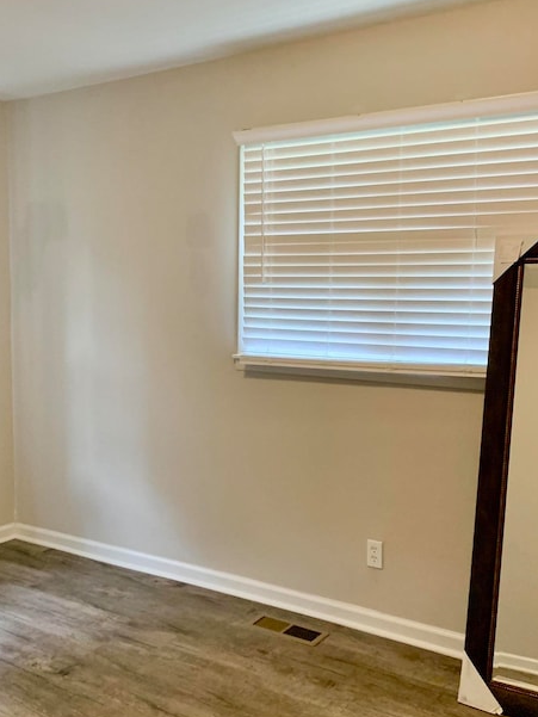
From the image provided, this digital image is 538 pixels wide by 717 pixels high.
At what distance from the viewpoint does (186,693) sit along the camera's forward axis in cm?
253

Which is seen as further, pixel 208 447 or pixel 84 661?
pixel 208 447

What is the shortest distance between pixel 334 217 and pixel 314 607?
5.70 ft

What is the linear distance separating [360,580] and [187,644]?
788 millimetres

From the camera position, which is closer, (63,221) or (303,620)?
(303,620)

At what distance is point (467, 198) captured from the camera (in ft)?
9.03

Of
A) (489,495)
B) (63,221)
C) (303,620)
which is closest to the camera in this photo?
(489,495)

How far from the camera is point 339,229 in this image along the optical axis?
3.05 meters

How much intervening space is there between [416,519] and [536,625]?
64 cm

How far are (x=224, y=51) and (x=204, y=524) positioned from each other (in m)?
2.22

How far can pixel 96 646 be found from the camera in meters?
2.90

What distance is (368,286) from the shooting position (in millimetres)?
2988

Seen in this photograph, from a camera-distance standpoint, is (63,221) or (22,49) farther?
(63,221)

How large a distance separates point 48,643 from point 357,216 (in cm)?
220

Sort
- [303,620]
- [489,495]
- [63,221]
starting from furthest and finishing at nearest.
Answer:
[63,221]
[303,620]
[489,495]

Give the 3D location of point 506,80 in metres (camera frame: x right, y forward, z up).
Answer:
(0.87, 2.67, 1.02)

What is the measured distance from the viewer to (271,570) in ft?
10.9

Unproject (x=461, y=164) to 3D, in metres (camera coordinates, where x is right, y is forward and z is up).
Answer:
(0.74, 2.76, 0.74)

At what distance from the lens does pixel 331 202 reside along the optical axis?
3056mm

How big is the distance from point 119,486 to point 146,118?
1901 mm

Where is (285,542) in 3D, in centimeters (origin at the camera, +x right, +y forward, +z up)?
(8, 327, -85)

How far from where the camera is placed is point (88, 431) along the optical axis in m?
3.92

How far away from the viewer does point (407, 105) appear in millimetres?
2865
